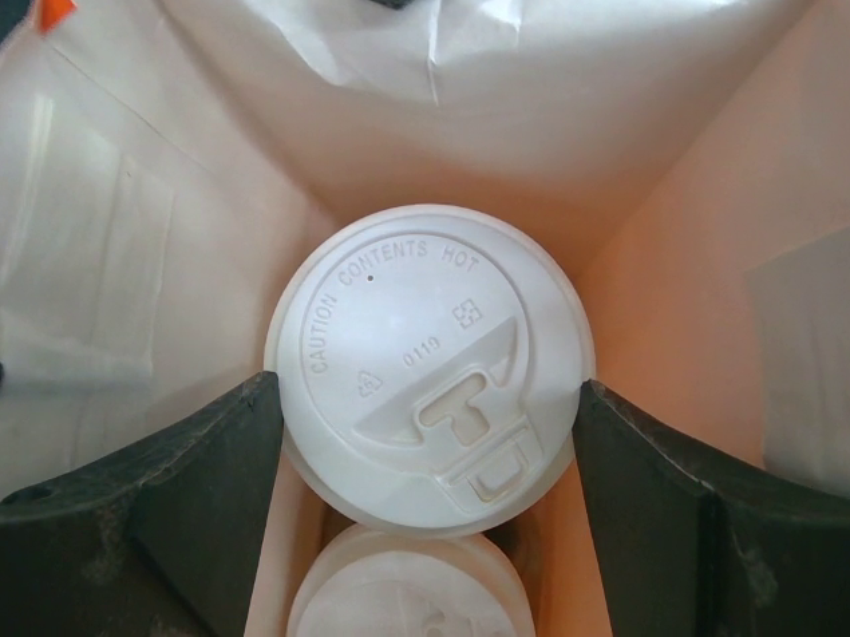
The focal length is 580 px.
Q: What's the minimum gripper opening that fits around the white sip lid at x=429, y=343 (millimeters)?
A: 77 mm
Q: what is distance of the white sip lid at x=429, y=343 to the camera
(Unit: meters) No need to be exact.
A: 0.14 m
